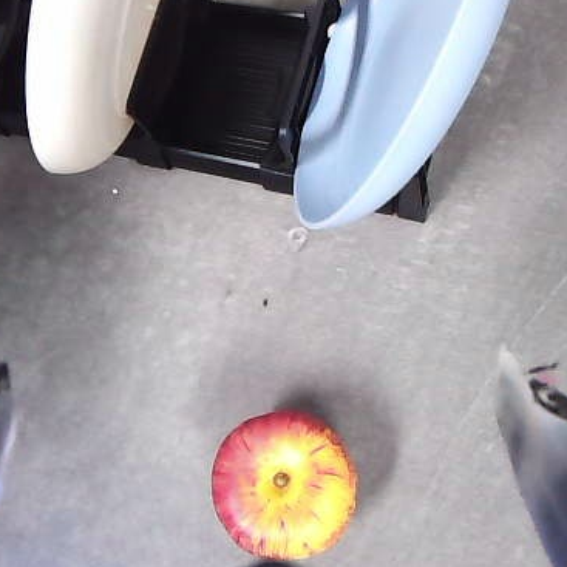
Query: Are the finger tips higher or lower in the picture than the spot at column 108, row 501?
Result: The finger tips are higher in the picture.
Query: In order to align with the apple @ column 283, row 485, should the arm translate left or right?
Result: My answer: right.
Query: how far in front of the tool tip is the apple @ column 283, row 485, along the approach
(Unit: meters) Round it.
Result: The apple @ column 283, row 485 is 0.15 m ahead.
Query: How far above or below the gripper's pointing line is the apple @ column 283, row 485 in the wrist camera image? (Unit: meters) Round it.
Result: Go 0.15 m down.
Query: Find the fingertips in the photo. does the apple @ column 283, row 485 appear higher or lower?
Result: The apple @ column 283, row 485 is lower in the photo.
